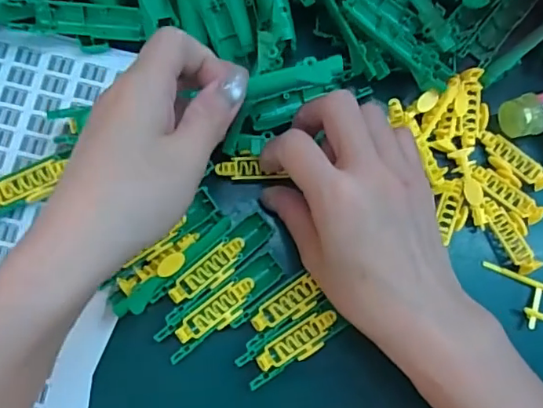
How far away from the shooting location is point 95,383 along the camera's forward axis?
0.966 ft

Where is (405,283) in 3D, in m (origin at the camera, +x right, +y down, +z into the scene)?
(0.061, 0.036, 0.248)

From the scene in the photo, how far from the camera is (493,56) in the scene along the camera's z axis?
34.0cm

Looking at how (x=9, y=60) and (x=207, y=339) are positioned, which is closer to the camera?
(x=207, y=339)

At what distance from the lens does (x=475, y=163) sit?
1.070ft

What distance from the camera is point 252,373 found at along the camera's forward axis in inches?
11.50

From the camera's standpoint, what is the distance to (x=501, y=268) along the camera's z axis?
323 mm

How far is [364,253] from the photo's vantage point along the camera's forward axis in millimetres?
247

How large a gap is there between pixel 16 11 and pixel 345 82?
196mm

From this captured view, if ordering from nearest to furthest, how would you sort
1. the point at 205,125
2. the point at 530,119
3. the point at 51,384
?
the point at 205,125, the point at 51,384, the point at 530,119

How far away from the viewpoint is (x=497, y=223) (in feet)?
1.066

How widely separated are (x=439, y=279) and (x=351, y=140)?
7.9 centimetres

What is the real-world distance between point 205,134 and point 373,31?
13.6cm

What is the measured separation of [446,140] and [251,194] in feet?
0.400

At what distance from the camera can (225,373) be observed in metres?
0.292

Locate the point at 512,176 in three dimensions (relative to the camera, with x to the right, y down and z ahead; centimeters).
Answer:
(14.6, -1.6, 32.9)

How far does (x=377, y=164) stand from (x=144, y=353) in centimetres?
16.2

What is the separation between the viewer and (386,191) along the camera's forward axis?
0.839 ft

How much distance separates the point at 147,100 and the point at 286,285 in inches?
5.19

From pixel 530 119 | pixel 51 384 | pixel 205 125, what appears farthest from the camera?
pixel 530 119

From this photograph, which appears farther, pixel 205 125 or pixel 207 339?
pixel 207 339

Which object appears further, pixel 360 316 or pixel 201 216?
pixel 201 216

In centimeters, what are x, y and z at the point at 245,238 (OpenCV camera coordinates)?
(-1.5, 2.0, 30.7)
